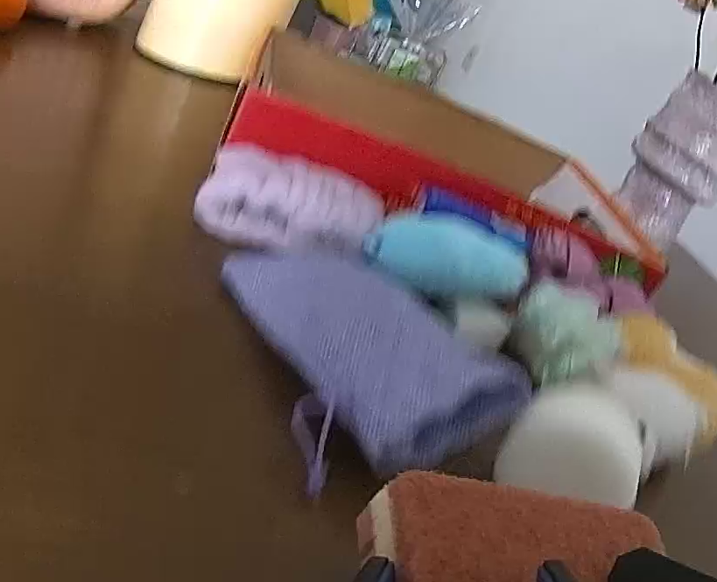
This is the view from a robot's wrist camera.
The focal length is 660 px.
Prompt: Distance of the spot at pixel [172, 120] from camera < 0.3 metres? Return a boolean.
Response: false

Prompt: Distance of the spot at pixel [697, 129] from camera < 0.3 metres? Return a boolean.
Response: false

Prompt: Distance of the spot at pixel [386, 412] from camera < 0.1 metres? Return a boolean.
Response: false

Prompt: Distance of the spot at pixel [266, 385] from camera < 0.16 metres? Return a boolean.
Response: false

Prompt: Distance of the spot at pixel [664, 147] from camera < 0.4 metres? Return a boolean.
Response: false

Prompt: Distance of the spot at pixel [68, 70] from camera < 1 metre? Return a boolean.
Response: true

